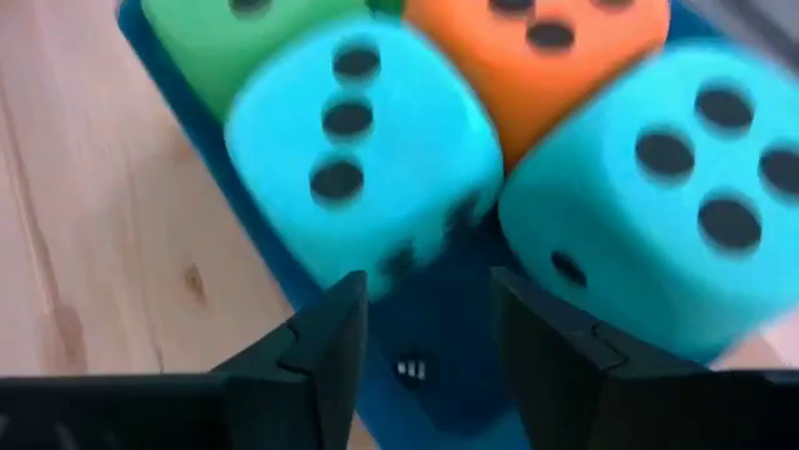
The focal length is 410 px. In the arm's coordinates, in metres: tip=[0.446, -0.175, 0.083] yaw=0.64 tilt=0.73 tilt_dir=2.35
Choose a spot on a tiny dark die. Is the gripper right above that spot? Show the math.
Tiny dark die: pixel (412, 368)
Where the gripper would land: (443, 326)
Gap right in the image ≈ -0.015 m
Gap up in the image ≈ -0.018 m
Image right, in the arm's axes = (cos(yaw), sin(yaw)) = (cos(0.64), sin(0.64)) = (0.802, 0.597)
Image up, in the arm's axes = (-sin(yaw), cos(yaw)) = (-0.597, 0.802)
Move = gap right × image right + gap up × image up = -0.015 × (0.802, 0.597) + (-0.018) × (-0.597, 0.802) = (-0.001, -0.023) m
Goal = tip + move = (0.446, -0.175) + (-0.001, -0.023) = (0.445, -0.198) m
Length of the move = √((-0.001)² + (-0.023)²) = 0.023 m
Lined up (within 0.02 m)? 0.023 ≥ 0.02, so no
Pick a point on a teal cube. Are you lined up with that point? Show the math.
Teal cube: pixel (356, 138)
Where the gripper would land: (443, 326)
Gap right in the image ≈ -0.025 m
Gap up in the image ≈ 0.049 m
Image right, in the arm's axes = (cos(yaw), sin(yaw)) = (cos(0.64), sin(0.64)) = (0.802, 0.597)
Image up, in the arm's axes = (-sin(yaw), cos(yaw)) = (-0.597, 0.802)
Move = gap right × image right + gap up × image up = -0.025 × (0.802, 0.597) + 0.049 × (-0.597, 0.802) = (-0.049, 0.024) m
Goal = tip + move = (0.446, -0.175) + (-0.049, 0.024) = (0.397, -0.151) m
Length of the move = √((-0.049)² + 0.024²) = 0.055 m
Lined up (within 0.02 m)? 0.055 ≥ 0.02, so no
